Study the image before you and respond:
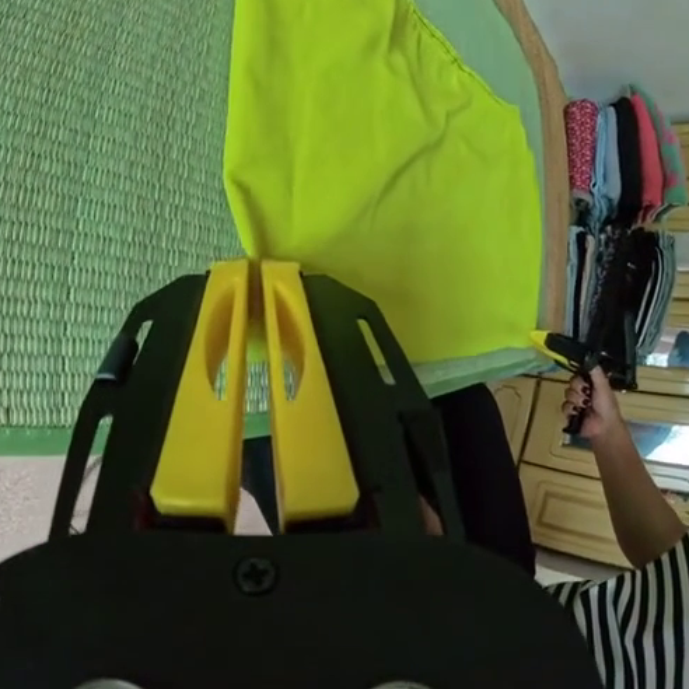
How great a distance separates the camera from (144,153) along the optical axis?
151mm

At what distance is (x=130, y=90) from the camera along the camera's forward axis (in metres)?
0.139

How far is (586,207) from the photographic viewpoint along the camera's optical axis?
3.965 ft

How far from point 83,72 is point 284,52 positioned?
13.5 centimetres

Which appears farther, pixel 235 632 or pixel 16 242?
pixel 16 242

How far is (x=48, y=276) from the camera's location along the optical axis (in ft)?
0.415

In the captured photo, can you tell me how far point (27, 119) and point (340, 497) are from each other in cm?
17.5

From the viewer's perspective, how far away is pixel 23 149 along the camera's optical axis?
10.7 centimetres

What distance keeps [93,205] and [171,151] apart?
0.163ft

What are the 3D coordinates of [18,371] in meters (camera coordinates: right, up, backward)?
(-0.127, -0.016, -0.122)

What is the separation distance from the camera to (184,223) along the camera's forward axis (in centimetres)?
17.4

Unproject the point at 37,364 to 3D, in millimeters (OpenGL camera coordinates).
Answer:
(-122, -13, -127)

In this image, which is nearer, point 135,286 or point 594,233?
point 135,286

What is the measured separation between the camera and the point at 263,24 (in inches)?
7.37

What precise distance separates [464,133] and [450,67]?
8.3cm

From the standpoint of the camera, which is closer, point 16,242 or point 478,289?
point 16,242

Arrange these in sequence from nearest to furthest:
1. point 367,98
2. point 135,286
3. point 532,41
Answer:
point 135,286 < point 367,98 < point 532,41

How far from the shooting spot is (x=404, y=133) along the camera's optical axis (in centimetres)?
30.7

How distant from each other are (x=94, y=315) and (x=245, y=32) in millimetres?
184

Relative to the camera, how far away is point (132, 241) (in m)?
0.154

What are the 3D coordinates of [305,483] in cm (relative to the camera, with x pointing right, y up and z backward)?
(-0.6, -2.5, -7.0)

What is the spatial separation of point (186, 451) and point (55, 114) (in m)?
0.153

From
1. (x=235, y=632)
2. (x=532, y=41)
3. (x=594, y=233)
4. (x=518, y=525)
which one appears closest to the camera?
(x=235, y=632)
